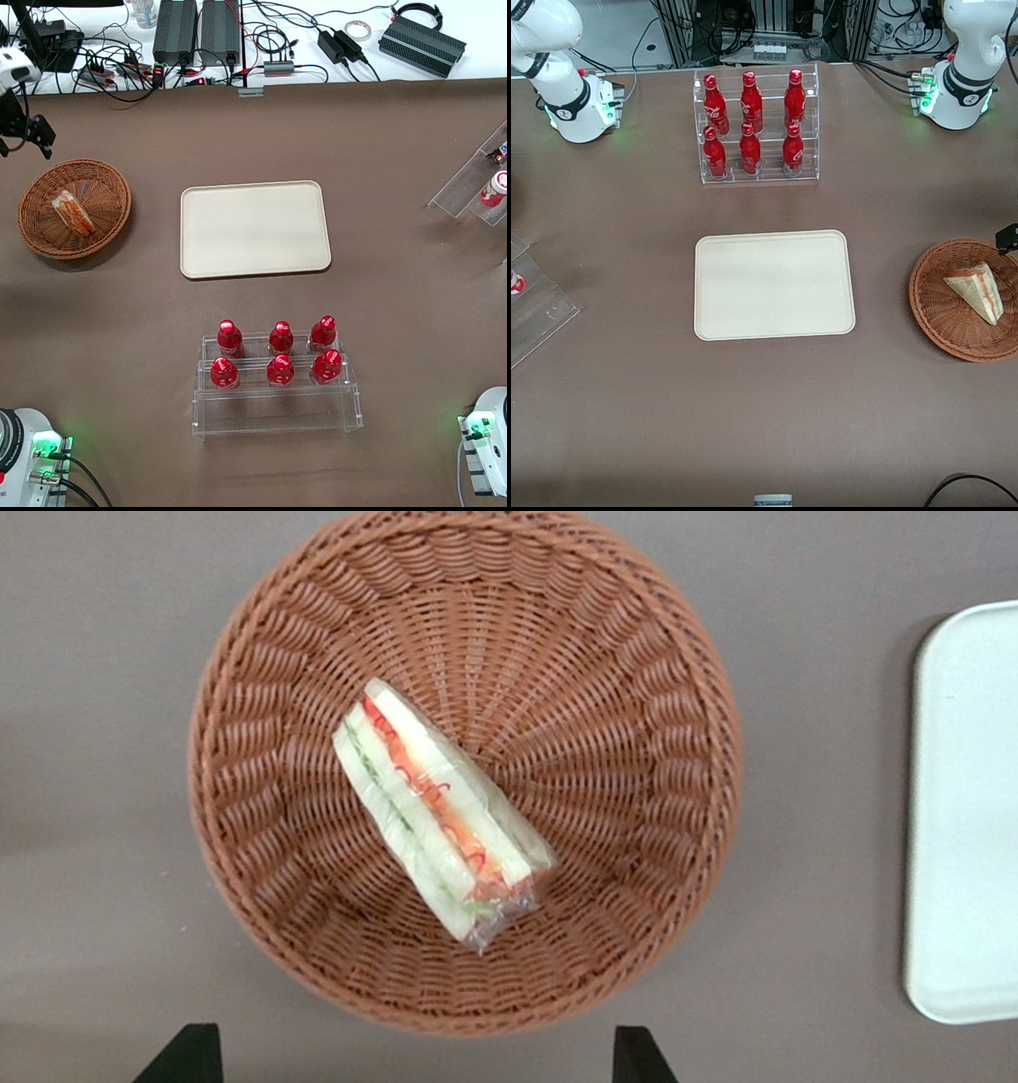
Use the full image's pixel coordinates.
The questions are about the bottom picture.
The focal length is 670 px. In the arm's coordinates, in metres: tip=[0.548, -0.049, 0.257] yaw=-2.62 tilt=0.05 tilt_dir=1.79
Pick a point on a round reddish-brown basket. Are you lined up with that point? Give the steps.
Round reddish-brown basket: at (642, 711)
Where the gripper would land: (447, 875)
Gap right in the image ≈ 0.110 m
Gap up in the image ≈ 0.066 m
Image right, in the arm's axes = (cos(yaw), sin(yaw)) = (cos(-2.62), sin(-2.62)) = (-0.867, -0.498)
Image up, in the arm's axes = (-sin(yaw), cos(yaw)) = (0.498, -0.867)
Move = gap right * image right + gap up * image up = 0.110 * (-0.867, -0.498) + 0.066 * (0.498, -0.867) = (-0.063, -0.112) m
Target = tip + move = (0.548, -0.049) + (-0.063, -0.112) = (0.485, -0.161) m
Length of the move = sqrt((-0.063)^2 + (-0.112)^2) = 0.129 m
Lined up (within 0.02 m)? 0.129 >= 0.02, so no
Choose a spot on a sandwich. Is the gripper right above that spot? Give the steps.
Sandwich: at (436, 820)
Where the gripper would land: (447, 875)
Gap right in the image ≈ -0.006 m
Gap up in the image ≈ 0.020 m
Image right, in the arm's axes = (cos(yaw), sin(yaw)) = (cos(-2.62), sin(-2.62)) = (-0.867, -0.498)
Image up, in the arm's axes = (-sin(yaw), cos(yaw)) = (0.498, -0.867)
Move = gap right * image right + gap up * image up = -0.006 * (-0.867, -0.498) + 0.020 * (0.498, -0.867) = (0.015, -0.014) m
Target = tip + move = (0.548, -0.049) + (0.015, -0.014) = (0.563, -0.063) m
Length of the move = sqrt(0.015^2 + (-0.014)^2) = 0.021 m
Lined up (within 0.02 m)? 0.021 >= 0.02, so no
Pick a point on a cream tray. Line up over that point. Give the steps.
Cream tray: at (963, 831)
Where the gripper would land: (447, 875)
Gap right in the image ≈ 0.316 m
Gap up in the image ≈ -0.010 m (measured parallel to the ground, though from here the point appears above the landing spot)
Image right, in the arm's axes = (cos(yaw), sin(yaw)) = (cos(-2.62), sin(-2.62)) = (-0.867, -0.498)
Image up, in the arm's axes = (-sin(yaw), cos(yaw)) = (0.498, -0.867)
Move = gap right * image right + gap up * image up = 0.316 * (-0.867, -0.498) + (-0.010) * (0.498, -0.867) = (-0.279, -0.149) m
Target = tip + move = (0.548, -0.049) + (-0.279, -0.149) = (0.269, -0.198) m
Length of the move = sqrt((-0.279)^2 + (-0.149)^2) = 0.316 m
Lined up to begin with (within 0.02 m)? 0.316 >= 0.02, so no
